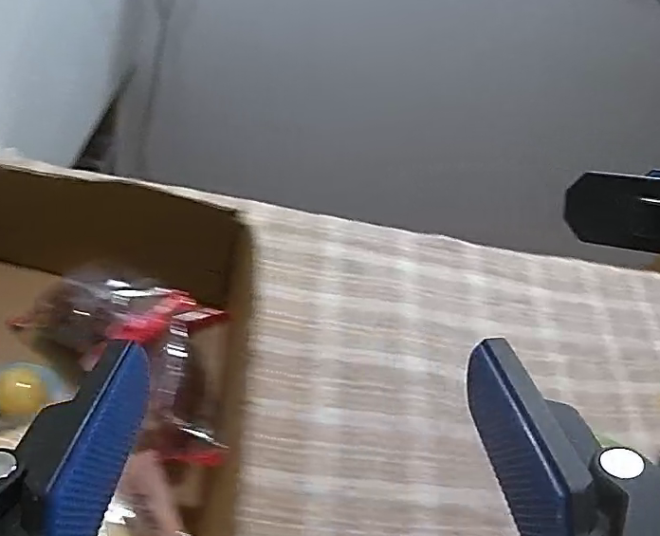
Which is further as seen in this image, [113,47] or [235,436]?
[113,47]

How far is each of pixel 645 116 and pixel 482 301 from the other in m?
0.63

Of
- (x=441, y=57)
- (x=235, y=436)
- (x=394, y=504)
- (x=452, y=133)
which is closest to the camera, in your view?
(x=235, y=436)

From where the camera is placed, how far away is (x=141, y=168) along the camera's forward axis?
2.774ft

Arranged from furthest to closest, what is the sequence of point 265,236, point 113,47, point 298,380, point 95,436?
1. point 113,47
2. point 265,236
3. point 298,380
4. point 95,436

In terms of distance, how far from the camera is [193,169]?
2.785 ft

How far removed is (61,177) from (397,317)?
19.7 centimetres

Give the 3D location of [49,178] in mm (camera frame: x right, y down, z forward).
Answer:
(-135, -40, 256)

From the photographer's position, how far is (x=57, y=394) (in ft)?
0.77

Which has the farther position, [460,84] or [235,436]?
[460,84]

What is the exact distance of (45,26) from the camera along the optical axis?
0.39 metres

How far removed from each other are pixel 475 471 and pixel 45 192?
252 millimetres

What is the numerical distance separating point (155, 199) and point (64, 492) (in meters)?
0.21

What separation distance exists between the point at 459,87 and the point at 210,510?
68.6cm

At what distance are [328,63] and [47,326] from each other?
1.929 ft

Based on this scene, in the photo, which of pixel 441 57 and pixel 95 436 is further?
pixel 441 57

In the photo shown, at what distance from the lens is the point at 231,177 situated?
0.86 m

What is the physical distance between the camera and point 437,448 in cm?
27.7

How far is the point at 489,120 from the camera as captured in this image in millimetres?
791

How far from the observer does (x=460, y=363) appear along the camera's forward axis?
0.32 metres

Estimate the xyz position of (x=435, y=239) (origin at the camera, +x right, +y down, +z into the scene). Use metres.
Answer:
(0.071, -0.019, 0.390)

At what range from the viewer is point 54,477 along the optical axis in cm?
7.3

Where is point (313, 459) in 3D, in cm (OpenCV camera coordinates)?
(-0.7, 8.9, 25.9)
